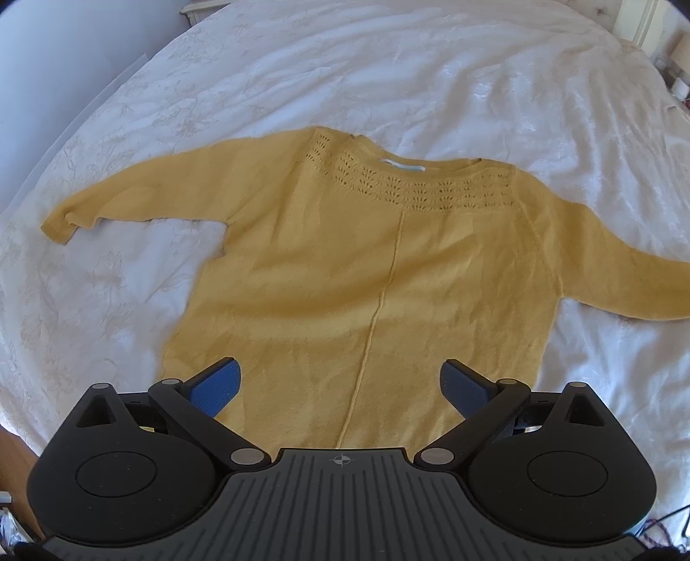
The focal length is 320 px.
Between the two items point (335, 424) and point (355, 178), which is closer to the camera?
point (335, 424)

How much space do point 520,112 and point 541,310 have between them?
35.0 cm

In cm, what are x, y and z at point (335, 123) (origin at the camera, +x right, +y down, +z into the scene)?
(-0.8, -23.3, 41.0)

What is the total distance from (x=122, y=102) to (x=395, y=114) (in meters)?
0.546

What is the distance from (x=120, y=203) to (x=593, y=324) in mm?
640

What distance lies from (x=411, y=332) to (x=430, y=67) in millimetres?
486

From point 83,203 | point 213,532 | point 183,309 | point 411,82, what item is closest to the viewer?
point 213,532

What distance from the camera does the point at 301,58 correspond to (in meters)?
0.484

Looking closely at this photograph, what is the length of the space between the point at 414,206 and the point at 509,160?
0.557ft

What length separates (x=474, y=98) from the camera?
0.429 metres

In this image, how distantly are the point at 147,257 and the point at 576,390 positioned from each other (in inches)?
16.49

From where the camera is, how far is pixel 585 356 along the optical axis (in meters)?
0.278

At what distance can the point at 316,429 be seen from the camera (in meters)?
0.274

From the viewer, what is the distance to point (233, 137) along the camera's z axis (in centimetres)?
41.5

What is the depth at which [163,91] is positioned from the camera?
0.474m

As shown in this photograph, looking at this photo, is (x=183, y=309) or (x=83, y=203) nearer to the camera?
(x=183, y=309)

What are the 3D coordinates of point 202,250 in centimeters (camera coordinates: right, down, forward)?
(-16.1, -4.5, 34.8)

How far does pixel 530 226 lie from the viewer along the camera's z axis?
33.4cm

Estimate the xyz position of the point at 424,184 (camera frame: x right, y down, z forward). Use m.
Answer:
(0.099, -0.127, 0.364)

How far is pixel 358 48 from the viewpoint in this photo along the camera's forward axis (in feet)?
1.621

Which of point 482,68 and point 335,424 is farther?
point 482,68

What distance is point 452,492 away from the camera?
0.164 ft

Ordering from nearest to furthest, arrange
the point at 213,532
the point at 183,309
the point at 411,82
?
the point at 213,532, the point at 183,309, the point at 411,82
